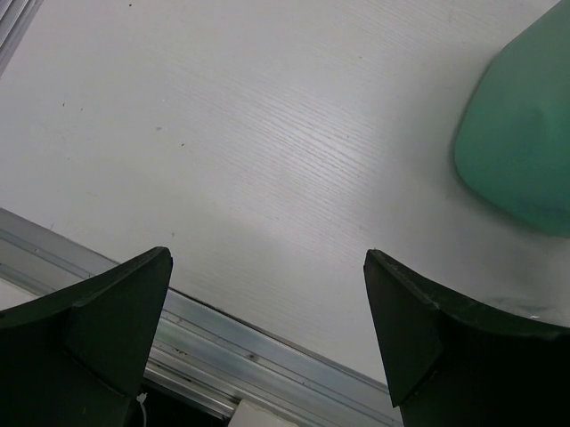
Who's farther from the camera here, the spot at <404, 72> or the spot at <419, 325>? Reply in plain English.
Of the spot at <404, 72> and the spot at <419, 325>, the one farther from the camera is the spot at <404, 72>.
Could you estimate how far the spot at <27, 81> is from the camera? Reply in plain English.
The range from the camera to the spot at <27, 81> is 330mm.
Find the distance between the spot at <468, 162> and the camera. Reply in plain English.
The depth of the spot at <468, 162> is 341mm.
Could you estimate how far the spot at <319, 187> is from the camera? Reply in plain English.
The spot at <319, 187> sits 350mm from the camera.
